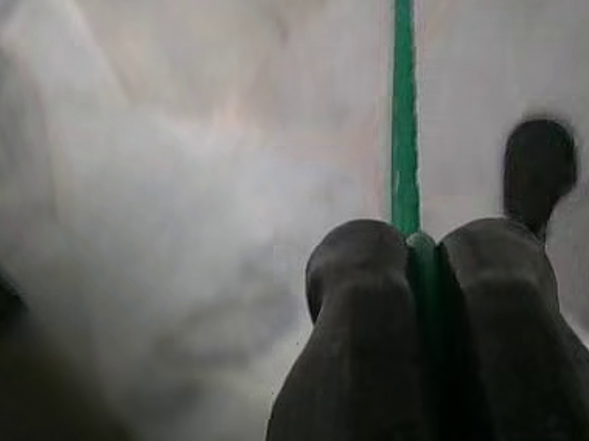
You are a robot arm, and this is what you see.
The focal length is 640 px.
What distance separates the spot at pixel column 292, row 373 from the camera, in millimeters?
approx. 70 mm
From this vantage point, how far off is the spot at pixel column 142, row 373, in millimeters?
approx. 805 mm
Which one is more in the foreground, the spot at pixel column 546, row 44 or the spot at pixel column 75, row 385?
the spot at pixel column 546, row 44
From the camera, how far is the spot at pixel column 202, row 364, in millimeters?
approx. 766 mm
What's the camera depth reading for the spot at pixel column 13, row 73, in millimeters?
approx. 752 mm
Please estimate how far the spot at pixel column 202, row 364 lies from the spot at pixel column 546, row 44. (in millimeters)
approx. 522 mm
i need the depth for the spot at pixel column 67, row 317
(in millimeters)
approx. 820 mm
